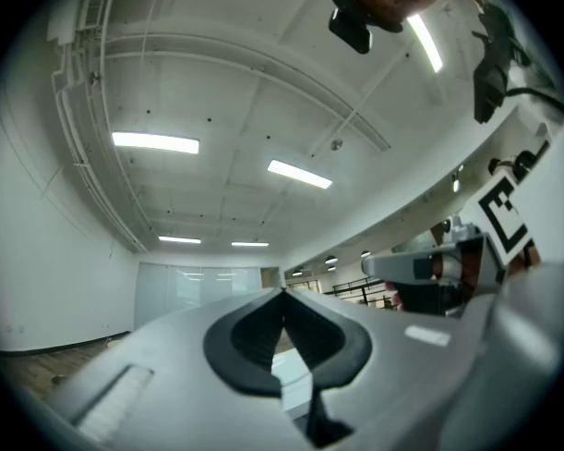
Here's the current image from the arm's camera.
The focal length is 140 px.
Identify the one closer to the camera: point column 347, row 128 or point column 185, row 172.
Point column 347, row 128, I think.
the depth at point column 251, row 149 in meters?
Somewhere near 2.06 m.
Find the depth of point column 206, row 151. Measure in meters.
The camera is 1.91 m from point column 206, row 151.
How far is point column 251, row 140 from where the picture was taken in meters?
Looks like 1.92 m.
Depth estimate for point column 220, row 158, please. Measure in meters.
I'd estimate 2.09 m.
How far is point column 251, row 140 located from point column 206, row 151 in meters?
roughly 0.76 m
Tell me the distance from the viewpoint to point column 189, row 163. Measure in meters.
About 2.01 m from the camera.
